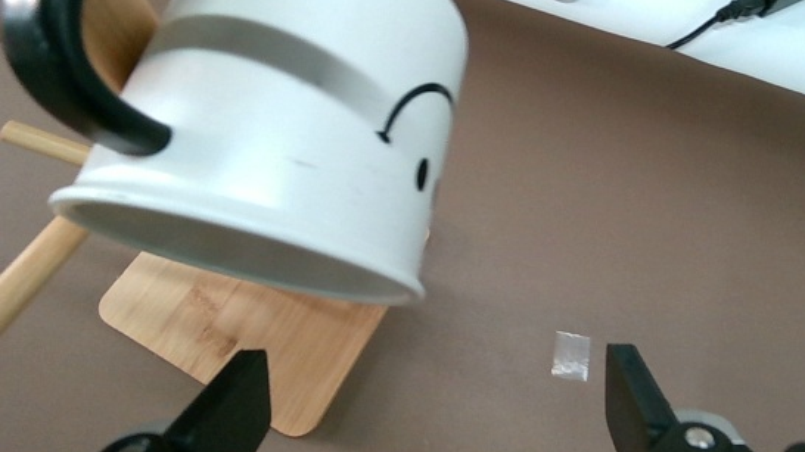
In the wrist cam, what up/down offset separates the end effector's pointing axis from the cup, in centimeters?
Up: 6.6 centimeters.
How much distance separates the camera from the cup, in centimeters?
13.0 centimeters.
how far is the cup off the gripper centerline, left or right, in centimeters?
Left: 3.4 centimeters.
